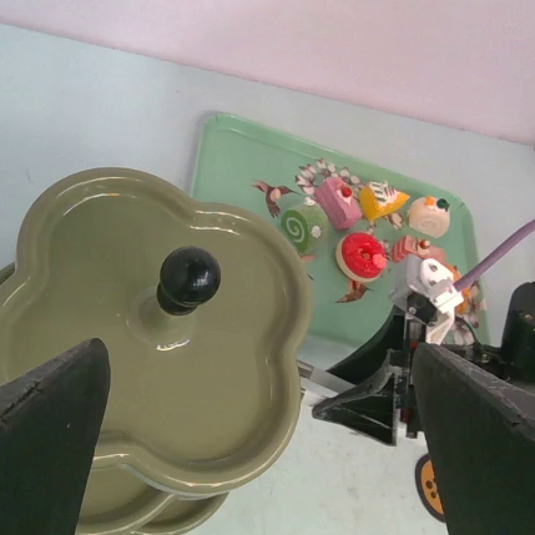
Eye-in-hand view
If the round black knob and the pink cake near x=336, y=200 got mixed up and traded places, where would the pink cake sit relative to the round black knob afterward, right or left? left
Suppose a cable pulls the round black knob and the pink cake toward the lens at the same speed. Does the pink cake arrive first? no
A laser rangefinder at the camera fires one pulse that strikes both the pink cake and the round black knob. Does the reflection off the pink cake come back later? yes
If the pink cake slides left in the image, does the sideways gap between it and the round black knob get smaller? yes
